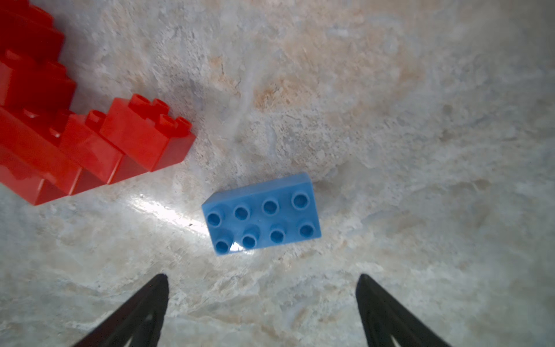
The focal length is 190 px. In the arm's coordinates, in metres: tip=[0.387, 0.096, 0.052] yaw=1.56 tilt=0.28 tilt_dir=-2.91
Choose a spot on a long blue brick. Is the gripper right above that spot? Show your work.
Long blue brick: pixel (261, 214)
Spot straight below the gripper: (271, 240)
Gap right in the image ~ -0.004 m
Gap up in the image ~ 0.026 m
Image right, in the arm's axes = (cos(yaw), sin(yaw)) = (cos(1.56), sin(1.56)) = (0.011, 1.000)
Image up, in the arm's axes = (-sin(yaw), cos(yaw)) = (-1.000, 0.011)
Move = gap right * image right + gap up * image up = -0.004 * (0.011, 1.000) + 0.026 * (-1.000, 0.011) = (-0.026, -0.004) m
New position = tip + move = (0.387, 0.096) + (-0.026, -0.004) = (0.361, 0.092) m
Distance to move = sqrt((-0.026)**2 + (-0.004)**2) = 0.026 m
Lined up (within 0.02 m)? 0.026 >= 0.02, so no
